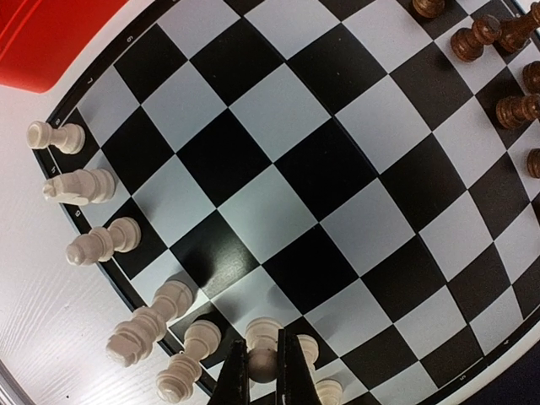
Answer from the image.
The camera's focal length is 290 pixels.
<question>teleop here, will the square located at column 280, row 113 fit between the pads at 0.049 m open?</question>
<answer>yes</answer>
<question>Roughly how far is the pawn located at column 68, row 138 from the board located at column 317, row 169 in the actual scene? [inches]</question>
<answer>around 4.9 in</answer>
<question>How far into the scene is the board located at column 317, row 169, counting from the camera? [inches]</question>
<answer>around 4.7 in</answer>
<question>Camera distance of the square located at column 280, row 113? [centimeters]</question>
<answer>around 11.8 cm</answer>
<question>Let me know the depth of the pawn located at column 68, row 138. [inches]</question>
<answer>around 4.8 in</answer>
